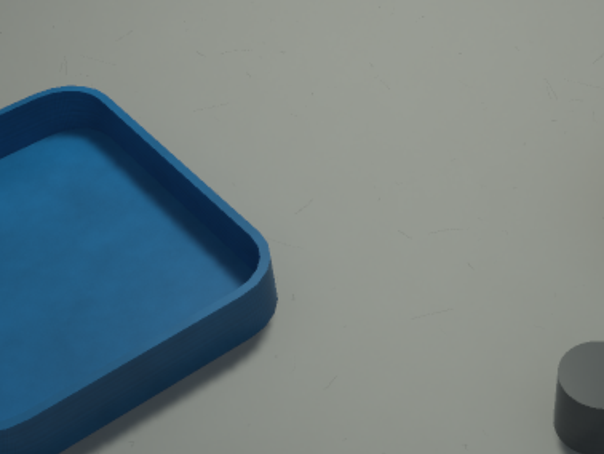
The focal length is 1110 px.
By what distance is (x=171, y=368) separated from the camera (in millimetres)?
629

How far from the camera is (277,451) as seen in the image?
1.950 feet

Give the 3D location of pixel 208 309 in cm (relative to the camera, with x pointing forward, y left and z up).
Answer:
(62.8, 5.2, -4.6)

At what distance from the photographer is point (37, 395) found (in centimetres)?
63.8

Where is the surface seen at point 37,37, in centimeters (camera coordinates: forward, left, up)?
(92.6, 21.3, 15.3)

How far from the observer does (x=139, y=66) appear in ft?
2.890

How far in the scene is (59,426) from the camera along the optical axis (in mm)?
599

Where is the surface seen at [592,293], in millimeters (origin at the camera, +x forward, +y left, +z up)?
(655, -174, -40)

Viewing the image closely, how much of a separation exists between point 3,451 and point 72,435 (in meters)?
0.037

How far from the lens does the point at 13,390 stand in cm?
64.3

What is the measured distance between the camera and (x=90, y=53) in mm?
901

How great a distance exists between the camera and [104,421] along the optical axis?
0.618m

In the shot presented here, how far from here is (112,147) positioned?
802 millimetres
